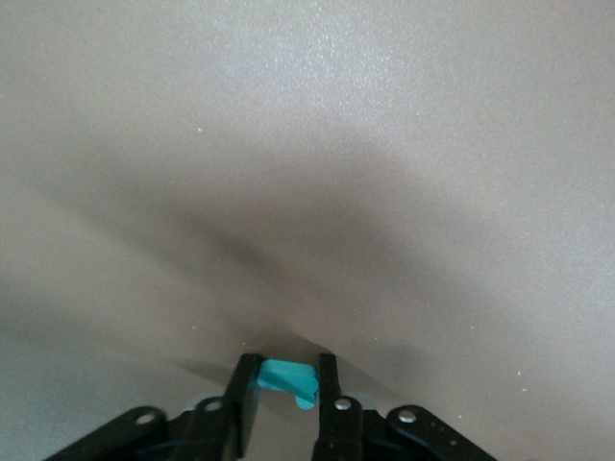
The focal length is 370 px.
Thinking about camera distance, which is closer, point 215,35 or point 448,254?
point 215,35

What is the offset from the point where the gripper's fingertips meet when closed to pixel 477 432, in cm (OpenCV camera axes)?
(8.6, 2.8, 0.4)

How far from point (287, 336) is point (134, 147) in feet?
0.307

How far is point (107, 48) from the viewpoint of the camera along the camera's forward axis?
0.124 meters

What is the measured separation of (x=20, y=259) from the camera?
0.144m

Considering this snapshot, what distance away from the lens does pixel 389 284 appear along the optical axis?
0.486 ft

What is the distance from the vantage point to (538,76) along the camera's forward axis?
0.128 metres

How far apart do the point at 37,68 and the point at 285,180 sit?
0.092 m

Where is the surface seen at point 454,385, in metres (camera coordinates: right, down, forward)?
(0.062, 0.066, 0.161)

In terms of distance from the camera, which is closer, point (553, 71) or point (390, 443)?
point (390, 443)

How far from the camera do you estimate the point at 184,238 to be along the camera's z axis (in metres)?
0.142

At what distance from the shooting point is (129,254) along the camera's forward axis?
14.4 cm

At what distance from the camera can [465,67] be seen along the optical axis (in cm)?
12.7

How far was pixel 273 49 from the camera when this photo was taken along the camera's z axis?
12.5 cm

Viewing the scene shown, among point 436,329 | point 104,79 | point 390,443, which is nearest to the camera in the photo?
point 390,443

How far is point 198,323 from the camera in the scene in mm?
152

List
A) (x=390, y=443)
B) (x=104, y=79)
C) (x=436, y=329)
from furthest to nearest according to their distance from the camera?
(x=436, y=329), (x=104, y=79), (x=390, y=443)

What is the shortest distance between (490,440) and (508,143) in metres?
0.132

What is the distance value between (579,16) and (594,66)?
0.017 metres

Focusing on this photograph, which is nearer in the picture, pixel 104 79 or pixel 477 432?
pixel 104 79

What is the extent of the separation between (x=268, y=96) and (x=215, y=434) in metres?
0.106

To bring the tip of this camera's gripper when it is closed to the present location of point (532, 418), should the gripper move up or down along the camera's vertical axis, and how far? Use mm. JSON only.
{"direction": "down", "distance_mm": 20}

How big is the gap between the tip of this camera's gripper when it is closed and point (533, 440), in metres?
0.117

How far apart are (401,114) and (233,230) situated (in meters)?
0.074

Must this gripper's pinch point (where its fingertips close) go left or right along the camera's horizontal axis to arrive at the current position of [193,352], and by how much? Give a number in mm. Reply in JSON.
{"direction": "left", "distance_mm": 39}

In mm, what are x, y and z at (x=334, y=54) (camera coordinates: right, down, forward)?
(8, -61, 126)

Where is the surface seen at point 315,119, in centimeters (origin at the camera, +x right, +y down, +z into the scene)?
(0.2, -4.1, 13.1)
